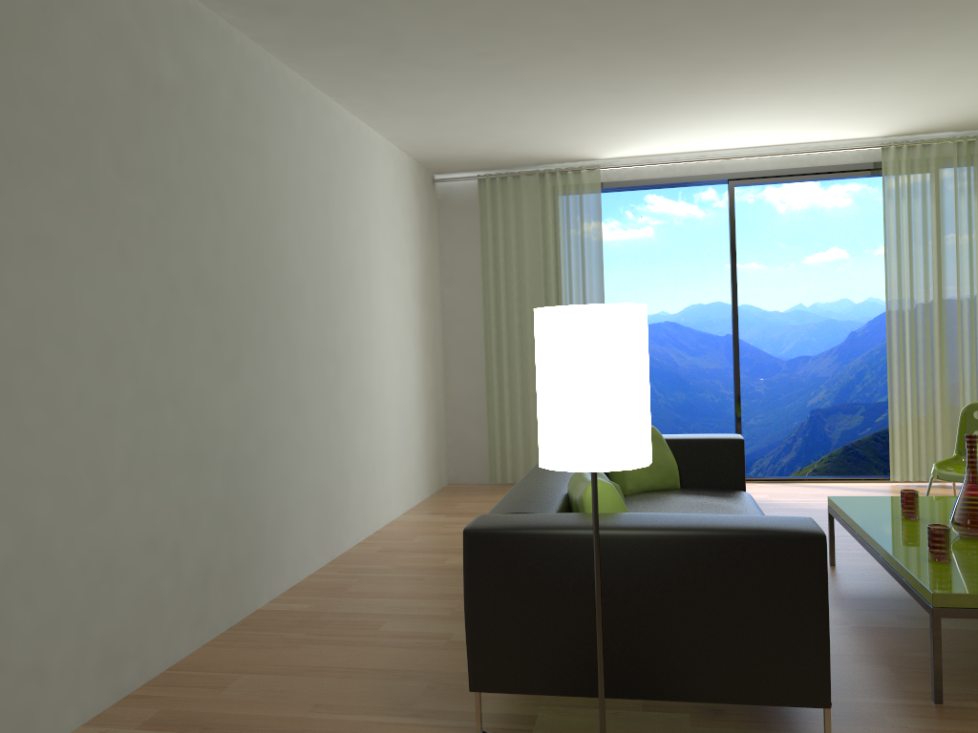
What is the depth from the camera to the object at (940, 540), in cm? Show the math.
Opposite edges: (938, 523), (938, 562)
True size across the view ≈ 13.8 cm
Size in the image = 562 − 523 = 39 px
Focal length ≈ 850 px
Depth = focal length × true size / size in the image = 850 × 13.8 / 39 = 300.8 cm
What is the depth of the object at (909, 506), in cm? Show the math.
Opposite edges: (909, 488), (909, 519)
True size across the view ≈ 13.5 cm
Size in the image = 519 − 488 = 31 px
Depth = focal length × true size / size in the image = 850 × 13.5 / 31 = 370.2 cm
